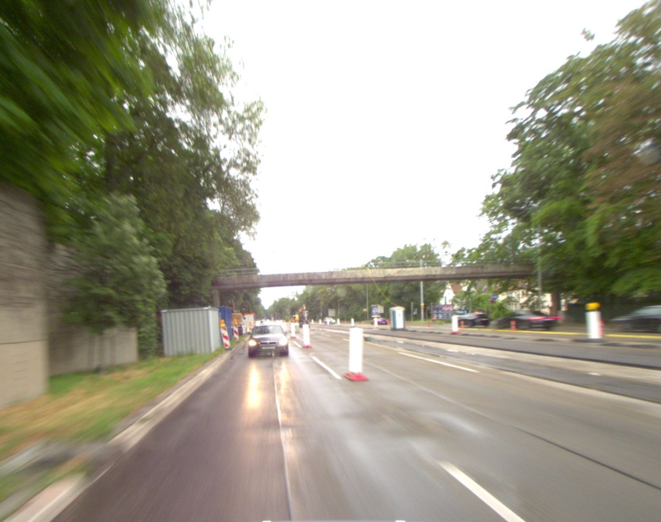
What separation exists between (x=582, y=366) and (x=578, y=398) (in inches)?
197

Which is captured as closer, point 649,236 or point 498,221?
point 649,236

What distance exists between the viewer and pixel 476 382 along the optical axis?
10.5 meters

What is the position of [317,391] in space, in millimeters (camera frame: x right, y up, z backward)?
(-367, -3345, -9839)

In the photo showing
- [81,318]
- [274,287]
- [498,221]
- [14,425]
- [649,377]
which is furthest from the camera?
[498,221]

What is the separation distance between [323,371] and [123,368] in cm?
715

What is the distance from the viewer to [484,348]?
63.9 feet

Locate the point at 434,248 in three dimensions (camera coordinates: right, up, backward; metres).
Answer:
(17.77, 1.69, -76.10)

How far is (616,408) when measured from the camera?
7765 millimetres

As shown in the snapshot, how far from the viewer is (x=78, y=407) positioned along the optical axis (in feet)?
22.2

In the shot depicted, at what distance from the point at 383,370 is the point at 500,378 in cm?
353

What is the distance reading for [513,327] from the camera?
28806mm

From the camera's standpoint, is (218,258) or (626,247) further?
(626,247)

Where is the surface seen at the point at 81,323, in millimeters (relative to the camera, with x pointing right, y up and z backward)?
(-6968, -1681, -9956)

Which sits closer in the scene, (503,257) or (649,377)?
(649,377)

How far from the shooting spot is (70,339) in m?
11.8

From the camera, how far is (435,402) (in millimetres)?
8189

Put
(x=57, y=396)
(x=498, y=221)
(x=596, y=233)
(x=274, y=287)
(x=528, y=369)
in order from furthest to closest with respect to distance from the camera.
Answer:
(x=498, y=221) → (x=274, y=287) → (x=596, y=233) → (x=528, y=369) → (x=57, y=396)

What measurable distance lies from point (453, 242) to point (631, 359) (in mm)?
62422

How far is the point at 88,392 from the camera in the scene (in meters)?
8.08

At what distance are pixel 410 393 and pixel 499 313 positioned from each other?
70.2 metres

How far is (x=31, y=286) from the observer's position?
722 cm

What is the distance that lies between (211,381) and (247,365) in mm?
3715
